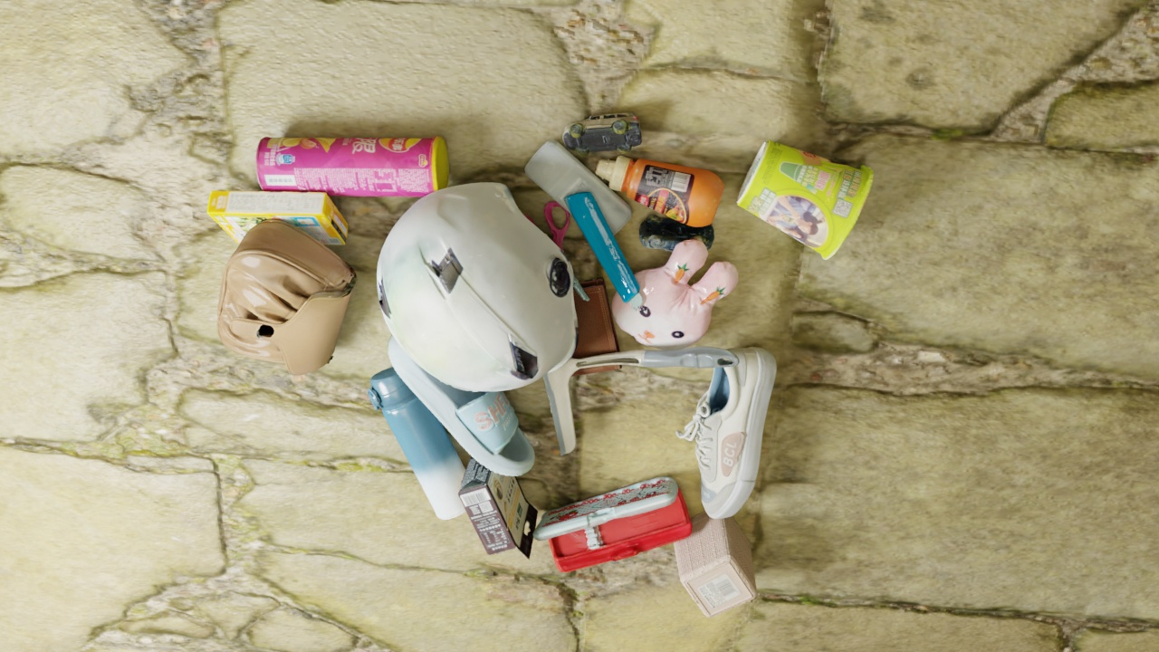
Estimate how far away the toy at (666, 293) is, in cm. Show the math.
Edge pixels: (705, 245), (624, 332)
Physical size across the view ≈ 14.4 cm
Size in pixels = √((705 - 624)² + (332 - 245)²) = 119 px
Focal length ≈ 830 px
Distance = focal length · physical size / size in pixels = 830 · 14.4 / 119 = 100.4 cm
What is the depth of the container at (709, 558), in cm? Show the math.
Edge pixels: (706, 515), (706, 616)
Physical size across the view ≈ 13.7 cm
Size in pixels = 616 - 515 = 101 px
Distance = focal length · physical size / size in pixels = 830 · 13.7 / 101 = 112.6 cm
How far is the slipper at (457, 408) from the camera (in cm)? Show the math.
Edge pixels: (391, 336), (521, 475)
Physical size across the view ≈ 24.2 cm
Size in pixels = √((521 - 391)² + (475 - 336)²) = 190 px
Distance = focal length · physical size / size in pixels = 830 · 24.2 / 190 = 105.7 cm
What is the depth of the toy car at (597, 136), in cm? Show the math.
Edge pixels: (562, 136), (641, 131)
Physical size across the view ≈ 9.1 cm
Size in pixels = √((641 - 562)² + (136 - 131)²) = 79 px
Distance = focal length · physical size / size in pixels = 830 · 9.1 / 79 = 95.6 cm
